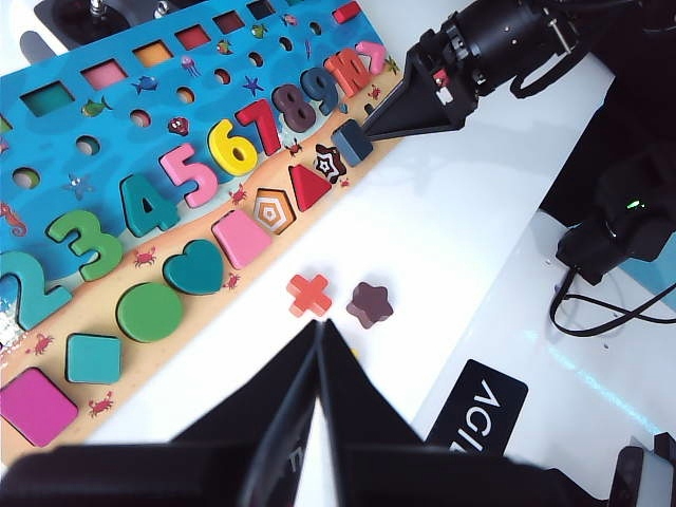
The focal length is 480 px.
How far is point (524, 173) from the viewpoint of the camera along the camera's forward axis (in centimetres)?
62.9

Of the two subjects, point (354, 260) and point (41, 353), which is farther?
point (354, 260)

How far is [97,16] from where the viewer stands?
36.0 centimetres

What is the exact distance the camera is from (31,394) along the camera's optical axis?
0.266 meters

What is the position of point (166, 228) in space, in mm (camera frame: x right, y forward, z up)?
(-128, 339, 19)

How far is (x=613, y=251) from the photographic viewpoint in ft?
1.973

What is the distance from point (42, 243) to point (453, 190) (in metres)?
0.403

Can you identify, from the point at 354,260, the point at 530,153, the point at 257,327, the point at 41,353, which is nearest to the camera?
the point at 41,353

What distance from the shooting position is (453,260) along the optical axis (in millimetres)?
498

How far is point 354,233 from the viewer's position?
45.0 cm

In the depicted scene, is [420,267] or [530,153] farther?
[530,153]

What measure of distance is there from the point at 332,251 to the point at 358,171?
0.097 metres

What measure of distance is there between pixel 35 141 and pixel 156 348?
152 mm

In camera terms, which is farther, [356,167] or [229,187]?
[356,167]

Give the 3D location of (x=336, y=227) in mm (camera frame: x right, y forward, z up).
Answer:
(-10, 443, 25)

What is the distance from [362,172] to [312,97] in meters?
0.086

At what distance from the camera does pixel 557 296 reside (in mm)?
618

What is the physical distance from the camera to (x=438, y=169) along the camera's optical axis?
550 millimetres

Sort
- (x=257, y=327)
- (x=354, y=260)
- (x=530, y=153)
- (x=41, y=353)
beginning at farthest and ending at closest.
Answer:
(x=530, y=153), (x=354, y=260), (x=257, y=327), (x=41, y=353)

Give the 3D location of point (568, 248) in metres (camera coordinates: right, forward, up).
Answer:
(0.304, 0.660, 0.009)

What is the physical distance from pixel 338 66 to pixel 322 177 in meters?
0.130

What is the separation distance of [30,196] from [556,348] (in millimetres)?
544

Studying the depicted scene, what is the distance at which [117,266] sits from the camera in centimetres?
31.8
